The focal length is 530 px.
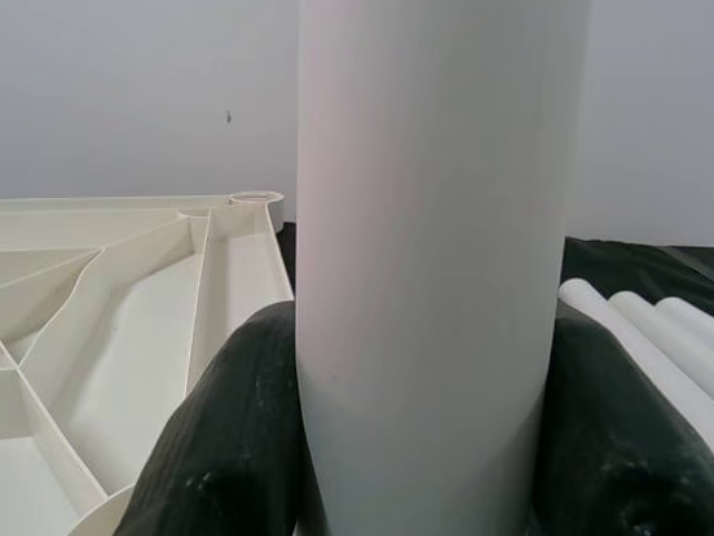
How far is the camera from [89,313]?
301mm

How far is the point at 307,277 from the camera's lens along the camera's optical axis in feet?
0.21

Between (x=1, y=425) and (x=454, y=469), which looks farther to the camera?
(x=1, y=425)

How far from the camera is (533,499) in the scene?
0.233 feet

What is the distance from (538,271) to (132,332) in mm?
273

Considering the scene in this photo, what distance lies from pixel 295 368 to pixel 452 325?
2.3cm

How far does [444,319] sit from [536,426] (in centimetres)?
2.3

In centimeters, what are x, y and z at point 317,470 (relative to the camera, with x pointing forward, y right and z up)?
(6.7, -0.5, -2.6)

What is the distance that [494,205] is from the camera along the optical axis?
0.06 meters

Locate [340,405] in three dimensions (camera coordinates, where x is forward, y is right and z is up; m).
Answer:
(0.063, -0.002, -0.017)

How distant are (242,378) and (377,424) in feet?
0.06

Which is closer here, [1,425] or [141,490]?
[141,490]

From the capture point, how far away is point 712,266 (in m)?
0.57

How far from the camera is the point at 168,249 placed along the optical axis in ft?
1.32

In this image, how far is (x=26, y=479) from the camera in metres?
0.19

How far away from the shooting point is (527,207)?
0.06m

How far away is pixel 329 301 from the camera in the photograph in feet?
0.20

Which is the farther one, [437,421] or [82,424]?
[82,424]

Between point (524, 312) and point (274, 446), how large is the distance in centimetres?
3.3

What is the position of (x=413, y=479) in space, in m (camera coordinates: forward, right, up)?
(0.063, 0.007, -0.026)
